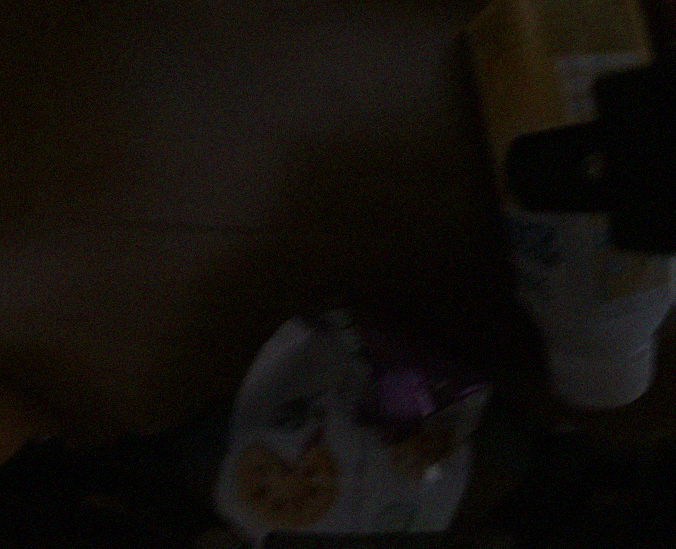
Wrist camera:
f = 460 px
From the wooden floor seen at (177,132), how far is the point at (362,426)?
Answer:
roughly 0.118 metres
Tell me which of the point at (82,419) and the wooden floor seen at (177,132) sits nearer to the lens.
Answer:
The wooden floor seen at (177,132) sits closer.
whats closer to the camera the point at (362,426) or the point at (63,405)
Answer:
The point at (362,426) is closest.
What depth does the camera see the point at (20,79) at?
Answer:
0.144 metres from the camera.
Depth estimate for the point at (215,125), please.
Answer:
0.150 metres or so.
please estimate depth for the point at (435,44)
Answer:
That's 0.142 metres.
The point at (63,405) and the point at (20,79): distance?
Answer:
About 0.144 metres apart.
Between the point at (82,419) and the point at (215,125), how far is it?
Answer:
roughly 0.142 metres
